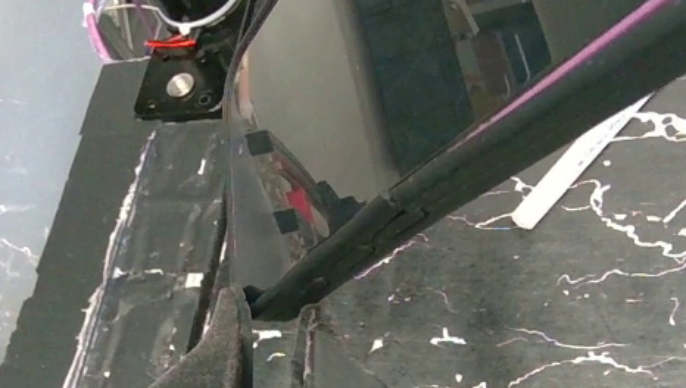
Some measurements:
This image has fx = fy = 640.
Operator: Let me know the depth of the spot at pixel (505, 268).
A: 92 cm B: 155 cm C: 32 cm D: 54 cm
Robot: C
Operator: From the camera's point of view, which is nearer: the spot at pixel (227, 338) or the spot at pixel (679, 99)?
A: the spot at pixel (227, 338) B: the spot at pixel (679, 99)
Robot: A
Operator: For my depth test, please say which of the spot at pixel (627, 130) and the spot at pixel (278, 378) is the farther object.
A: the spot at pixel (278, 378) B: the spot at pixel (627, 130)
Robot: B
